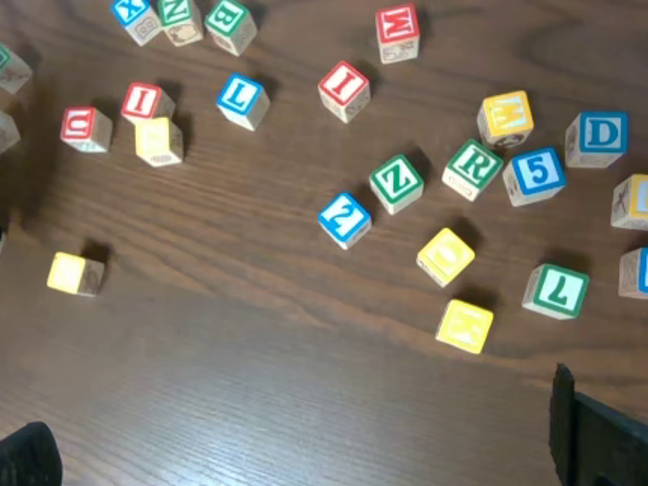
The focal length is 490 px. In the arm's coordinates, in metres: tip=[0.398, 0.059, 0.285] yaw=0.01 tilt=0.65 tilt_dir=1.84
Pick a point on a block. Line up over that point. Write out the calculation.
Block: at (647, 195)
Spot straight below the gripper: (363, 387)
Offset right in the image ~ 0.196 m
Offset up in the image ~ 0.130 m
Image right, in the arm's axes = (cos(yaw), sin(yaw)) = (cos(0.01), sin(0.01)) = (1.000, 0.010)
Image up, in the arm's axes = (-sin(yaw), cos(yaw)) = (-0.010, 1.000)
Move = offset right * image right + offset up * image up = 0.196 * (1.000, 0.010) + 0.130 * (-0.010, 1.000) = (0.195, 0.132) m
New position = tip + move = (0.398, 0.059) + (0.195, 0.132) = (0.593, 0.191) m
Distance to move = sqrt(0.195**2 + 0.132**2) = 0.235 m
Lined up to begin with (within 0.02 m)? 0.235 >= 0.02, so no
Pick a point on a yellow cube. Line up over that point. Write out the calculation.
Yellow cube: at (466, 323)
Spot straight below the gripper: (363, 387)
Offset right in the image ~ 0.074 m
Offset up in the image ~ 0.046 m
Image right, in the arm's axes = (cos(yaw), sin(yaw)) = (cos(0.01), sin(0.01)) = (1.000, 0.010)
Image up, in the arm's axes = (-sin(yaw), cos(yaw)) = (-0.010, 1.000)
Move = offset right * image right + offset up * image up = 0.074 * (1.000, 0.010) + 0.046 * (-0.010, 1.000) = (0.074, 0.047) m
New position = tip + move = (0.398, 0.059) + (0.074, 0.047) = (0.472, 0.106) m
Distance to move = sqrt(0.074**2 + 0.047**2) = 0.088 m
Lined up to begin with (within 0.02 m)? 0.088 >= 0.02, so no
